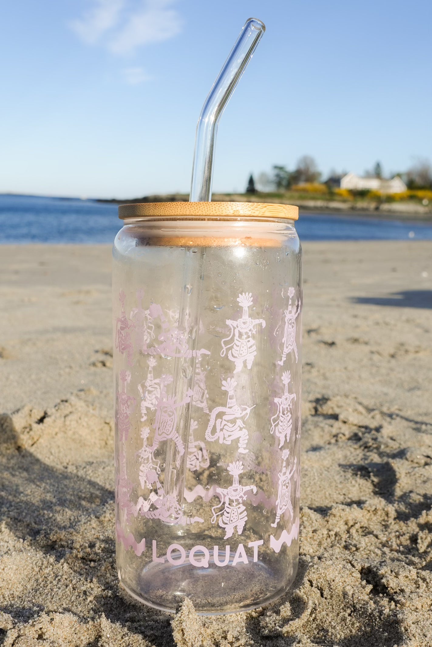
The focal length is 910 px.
> How far is the glass tumbler from me, looking through this camera?
Options: 34 centimeters | 57 centimeters
34 centimeters
> Depth estimate for the bent glass straw near column 191, row 255, please.
Options: 33 centimeters | 19 centimeters | 11 centimeters
33 centimeters
> Please tell me whether point column 49, row 490 or the bamboo lid is farther from the camera.
Options: the bamboo lid | point column 49, row 490
point column 49, row 490
